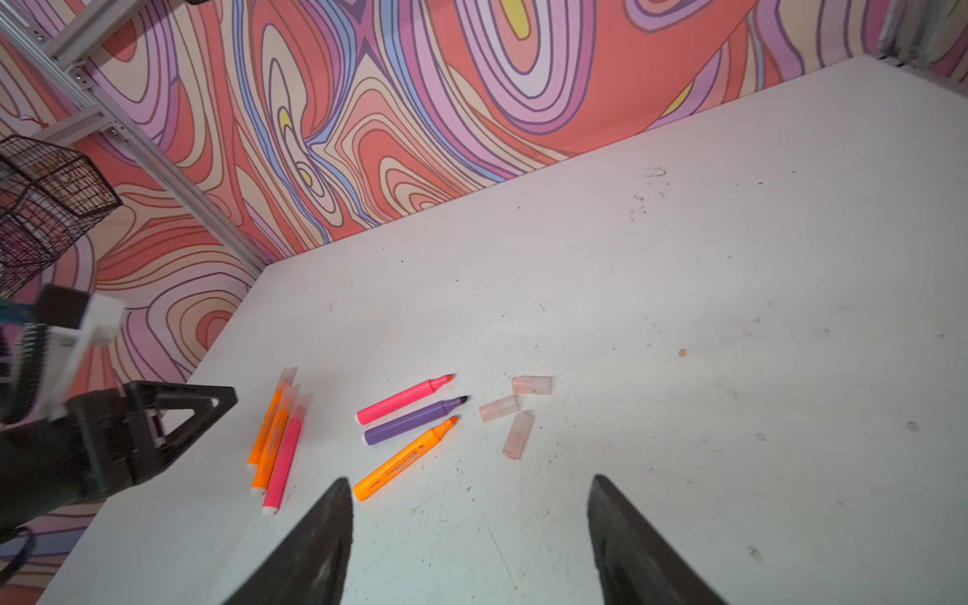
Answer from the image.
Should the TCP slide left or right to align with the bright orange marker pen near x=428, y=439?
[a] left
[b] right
a
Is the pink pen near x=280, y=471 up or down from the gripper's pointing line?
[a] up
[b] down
b
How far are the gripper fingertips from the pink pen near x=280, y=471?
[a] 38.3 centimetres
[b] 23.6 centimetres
a
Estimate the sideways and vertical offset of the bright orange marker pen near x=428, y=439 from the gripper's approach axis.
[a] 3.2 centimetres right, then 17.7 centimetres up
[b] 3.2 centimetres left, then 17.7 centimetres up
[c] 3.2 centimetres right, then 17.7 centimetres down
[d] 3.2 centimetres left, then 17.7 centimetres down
d
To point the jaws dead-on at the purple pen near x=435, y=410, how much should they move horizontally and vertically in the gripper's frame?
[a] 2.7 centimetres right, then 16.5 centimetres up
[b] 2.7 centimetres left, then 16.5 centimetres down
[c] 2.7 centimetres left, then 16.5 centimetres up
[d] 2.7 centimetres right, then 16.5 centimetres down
b
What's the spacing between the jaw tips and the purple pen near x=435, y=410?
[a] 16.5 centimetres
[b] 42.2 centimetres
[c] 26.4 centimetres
c
